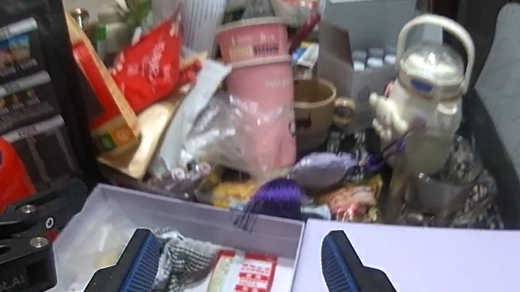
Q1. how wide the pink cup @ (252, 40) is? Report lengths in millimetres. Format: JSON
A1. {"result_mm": 46}

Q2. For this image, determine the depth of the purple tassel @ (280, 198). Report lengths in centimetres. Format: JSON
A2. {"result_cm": 31.0}

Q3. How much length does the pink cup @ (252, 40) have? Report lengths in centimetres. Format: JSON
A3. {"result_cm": 7.6}

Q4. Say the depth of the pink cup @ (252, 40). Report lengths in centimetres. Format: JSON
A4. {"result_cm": 36.2}

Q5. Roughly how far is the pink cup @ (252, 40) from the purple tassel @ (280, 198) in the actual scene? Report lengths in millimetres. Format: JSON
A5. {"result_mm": 170}

